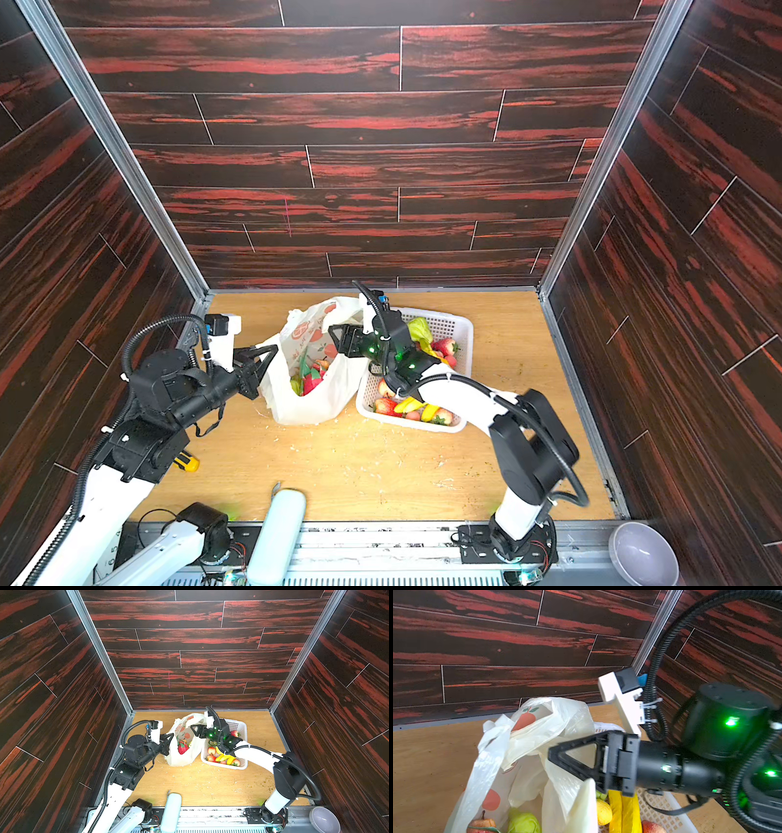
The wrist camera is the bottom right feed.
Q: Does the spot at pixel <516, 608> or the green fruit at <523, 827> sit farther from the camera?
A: My answer is the spot at pixel <516, 608>.
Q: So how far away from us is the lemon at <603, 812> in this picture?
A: The depth is 0.446 meters.
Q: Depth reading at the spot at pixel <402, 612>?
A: I'd estimate 0.371 meters.
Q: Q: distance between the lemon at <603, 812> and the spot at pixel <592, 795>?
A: It comes to 0.393 meters.
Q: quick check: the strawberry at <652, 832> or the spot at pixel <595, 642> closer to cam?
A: That's the strawberry at <652, 832>.
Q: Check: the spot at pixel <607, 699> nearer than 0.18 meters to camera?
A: No
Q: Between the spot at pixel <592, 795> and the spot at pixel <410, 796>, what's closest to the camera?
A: The spot at pixel <592, 795> is nearer the lens.
